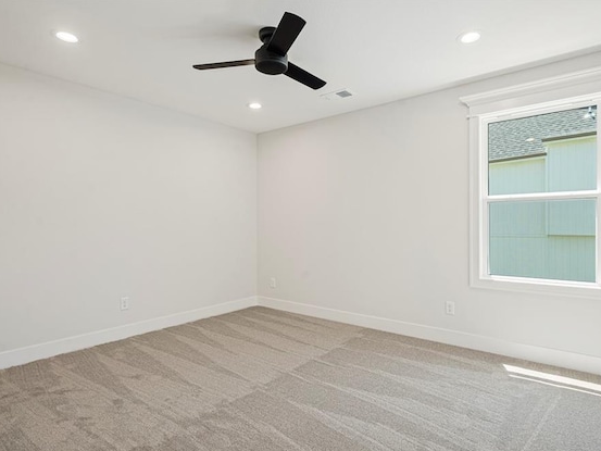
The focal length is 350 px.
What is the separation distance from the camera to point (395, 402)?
7.64 feet

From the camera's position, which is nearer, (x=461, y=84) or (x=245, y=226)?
(x=461, y=84)

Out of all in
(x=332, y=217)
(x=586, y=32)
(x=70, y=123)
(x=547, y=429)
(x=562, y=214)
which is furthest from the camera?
(x=332, y=217)

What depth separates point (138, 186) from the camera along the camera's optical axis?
395cm

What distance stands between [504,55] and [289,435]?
10.5 feet

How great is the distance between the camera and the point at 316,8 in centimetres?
219

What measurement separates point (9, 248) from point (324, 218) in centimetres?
316

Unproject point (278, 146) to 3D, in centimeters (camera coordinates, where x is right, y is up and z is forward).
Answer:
(-30, 114, 500)

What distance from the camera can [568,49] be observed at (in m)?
2.63

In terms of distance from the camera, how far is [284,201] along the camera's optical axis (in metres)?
4.94

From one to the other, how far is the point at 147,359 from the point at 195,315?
4.12ft

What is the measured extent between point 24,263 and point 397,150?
3756mm

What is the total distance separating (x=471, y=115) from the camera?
3.26 metres

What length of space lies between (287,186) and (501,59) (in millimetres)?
2915

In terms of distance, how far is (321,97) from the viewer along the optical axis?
3.73m

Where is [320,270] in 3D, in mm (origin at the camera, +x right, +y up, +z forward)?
(264, -585, 4527)

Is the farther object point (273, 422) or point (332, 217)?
point (332, 217)

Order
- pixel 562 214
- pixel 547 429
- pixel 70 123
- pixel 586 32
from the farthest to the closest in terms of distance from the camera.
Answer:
pixel 70 123, pixel 562 214, pixel 586 32, pixel 547 429

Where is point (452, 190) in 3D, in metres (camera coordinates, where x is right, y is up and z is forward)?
(1.53, 0.35, 3.40)

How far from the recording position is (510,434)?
1.95 m

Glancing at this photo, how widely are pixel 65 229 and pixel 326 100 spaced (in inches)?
116

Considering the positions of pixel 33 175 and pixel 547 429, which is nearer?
pixel 547 429

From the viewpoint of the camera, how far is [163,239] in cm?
418
